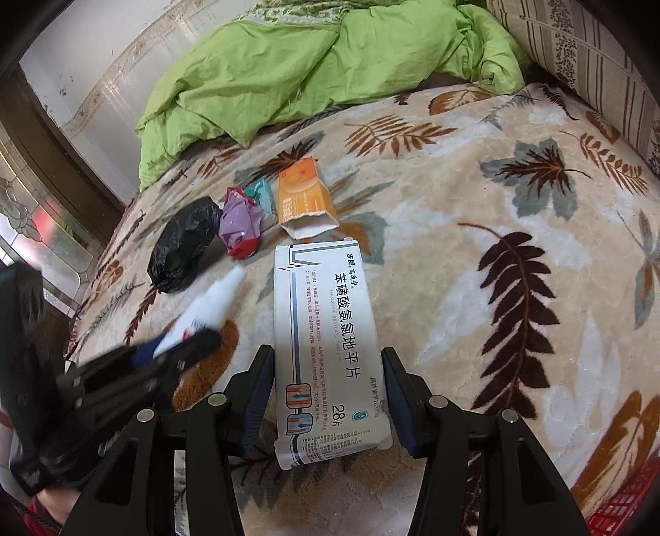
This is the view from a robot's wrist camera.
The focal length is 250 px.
(1) For the white medicine box at 325,330 and point 471,449, whose distance to the camera is larger?
Solution: The white medicine box at 325,330.
(2) For point 321,70 and point 471,393, whose distance to the camera is larger?
Solution: Point 321,70.
(3) For point 295,453 and point 302,213, whose distance to the camera is larger?
Solution: Point 302,213.
(4) Depth estimate for point 412,406, please. Report lengths in millimetres.
Solution: 76 millimeters.
(5) depth from camera for point 354,427
Report lengths in millimetres.
Solution: 95 millimeters.
(6) If you stretched a string from the white medicine box at 325,330 straight to point 295,453, how long would it be? Report lengths in millimetres.
Solution: 60 millimeters.
